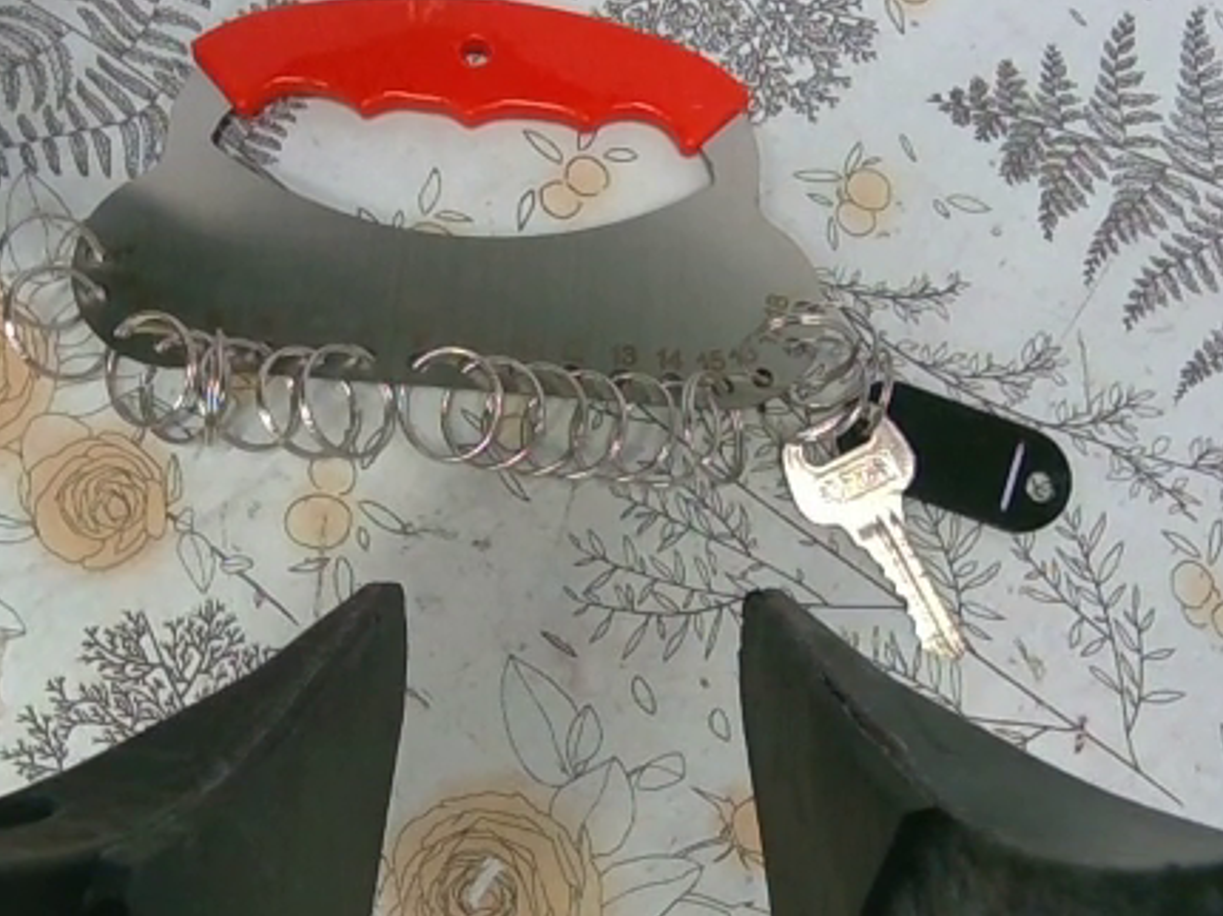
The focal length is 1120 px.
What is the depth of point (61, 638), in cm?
20.8
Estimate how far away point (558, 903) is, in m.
0.202
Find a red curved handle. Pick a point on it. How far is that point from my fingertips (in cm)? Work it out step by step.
Where the fingertips would meet: pixel (570, 618), depth: about 14.9 cm
Red curved handle: pixel (473, 61), depth: about 23.7 cm
Ahead = object depth - fingertip depth = 23.7 - 14.9 = 8.8 cm
Right of the fingertips: about -2.1 cm
Down from the fingertips: about -10.8 cm
Distance = sqrt(ahead^2 + right^2 + down^2) = sqrt(8.8^2 + (-2.1)^2 + (-10.8)^2) = 14.1 cm
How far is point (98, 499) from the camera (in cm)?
21.4
